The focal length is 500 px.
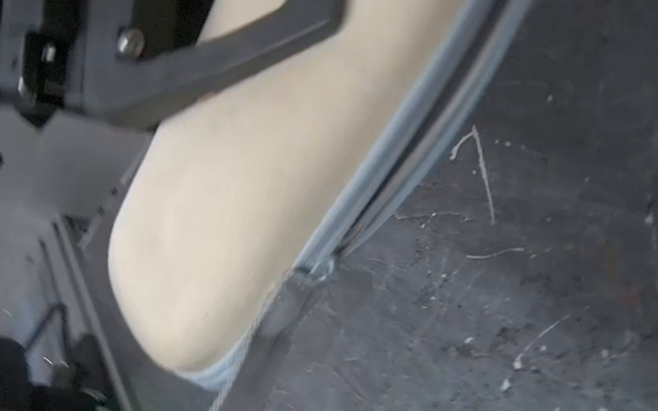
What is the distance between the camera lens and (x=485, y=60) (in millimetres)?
121

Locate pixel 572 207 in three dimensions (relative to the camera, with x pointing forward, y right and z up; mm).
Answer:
(282, 132, -3)

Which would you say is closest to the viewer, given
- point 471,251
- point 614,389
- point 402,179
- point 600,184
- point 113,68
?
point 402,179

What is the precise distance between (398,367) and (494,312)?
0.066 metres

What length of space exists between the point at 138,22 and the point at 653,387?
25.4 centimetres

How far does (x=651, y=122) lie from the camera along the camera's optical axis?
0.275 m

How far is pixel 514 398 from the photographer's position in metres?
0.261

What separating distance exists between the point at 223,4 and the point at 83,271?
1.785 ft

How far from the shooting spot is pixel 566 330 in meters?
0.259

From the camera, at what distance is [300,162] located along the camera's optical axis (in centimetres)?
12.8

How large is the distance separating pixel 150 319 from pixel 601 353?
215mm

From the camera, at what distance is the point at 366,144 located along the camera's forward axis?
0.119 m

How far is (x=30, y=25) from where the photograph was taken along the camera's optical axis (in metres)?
0.147

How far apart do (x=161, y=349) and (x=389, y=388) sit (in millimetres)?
191

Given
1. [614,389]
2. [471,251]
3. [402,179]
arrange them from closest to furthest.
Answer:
1. [402,179]
2. [614,389]
3. [471,251]

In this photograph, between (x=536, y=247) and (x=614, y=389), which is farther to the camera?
(x=536, y=247)

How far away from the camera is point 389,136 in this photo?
12.0cm

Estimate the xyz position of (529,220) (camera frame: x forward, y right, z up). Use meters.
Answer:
(0.293, 0.114, -0.009)

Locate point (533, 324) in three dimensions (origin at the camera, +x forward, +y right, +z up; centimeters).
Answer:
(27.0, 10.9, -6.1)

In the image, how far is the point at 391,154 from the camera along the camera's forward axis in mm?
122

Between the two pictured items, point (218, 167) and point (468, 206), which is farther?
point (468, 206)

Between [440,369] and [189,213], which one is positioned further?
[440,369]

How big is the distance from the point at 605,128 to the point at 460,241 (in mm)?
95
